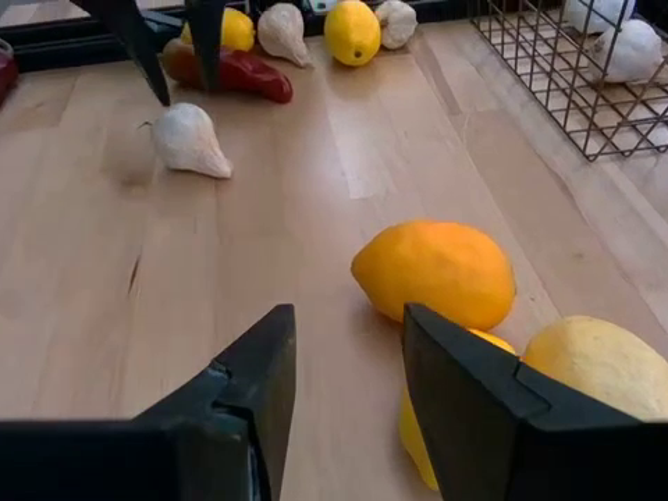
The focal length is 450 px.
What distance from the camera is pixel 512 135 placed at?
0.355 metres

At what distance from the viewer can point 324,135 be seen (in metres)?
0.360

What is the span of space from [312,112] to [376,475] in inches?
11.25

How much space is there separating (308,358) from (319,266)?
0.201 ft

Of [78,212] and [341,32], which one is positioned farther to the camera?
[341,32]

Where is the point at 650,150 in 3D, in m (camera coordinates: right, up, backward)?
(0.227, 0.072, -0.338)

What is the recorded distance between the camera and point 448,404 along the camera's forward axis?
8.0 centimetres

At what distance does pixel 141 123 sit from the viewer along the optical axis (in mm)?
378

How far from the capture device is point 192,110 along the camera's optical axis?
31.5 centimetres

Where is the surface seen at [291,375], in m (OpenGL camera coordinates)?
(-0.009, -0.025, -0.092)

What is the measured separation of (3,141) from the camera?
0.366 m

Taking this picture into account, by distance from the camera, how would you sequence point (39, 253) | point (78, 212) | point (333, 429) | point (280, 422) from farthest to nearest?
point (78, 212) → point (39, 253) → point (333, 429) → point (280, 422)

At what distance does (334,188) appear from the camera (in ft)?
1.049

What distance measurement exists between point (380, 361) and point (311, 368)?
3.6 cm

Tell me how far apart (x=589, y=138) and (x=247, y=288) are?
277mm

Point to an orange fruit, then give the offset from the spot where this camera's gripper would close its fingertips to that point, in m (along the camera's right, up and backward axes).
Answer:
[432, 273], offset (0.042, 0.008, -0.104)

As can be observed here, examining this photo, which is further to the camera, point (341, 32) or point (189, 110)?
point (341, 32)

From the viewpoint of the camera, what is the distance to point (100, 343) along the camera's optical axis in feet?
0.792
